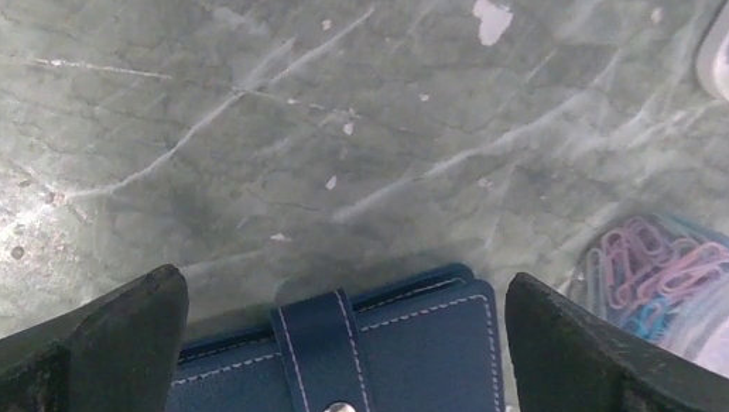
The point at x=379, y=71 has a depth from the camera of 16.2cm.
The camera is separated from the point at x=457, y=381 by 18.2cm.
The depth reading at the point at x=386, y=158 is 17.1cm.
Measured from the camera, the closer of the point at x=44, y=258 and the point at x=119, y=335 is the point at x=119, y=335.
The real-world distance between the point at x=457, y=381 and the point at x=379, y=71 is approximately 9.4cm.
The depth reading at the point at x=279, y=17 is 15.1cm.
